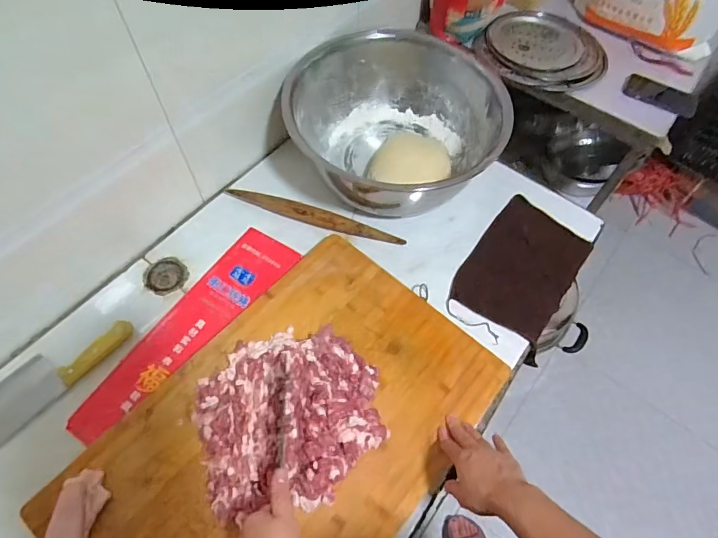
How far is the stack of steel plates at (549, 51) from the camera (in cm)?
100.7
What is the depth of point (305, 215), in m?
0.78
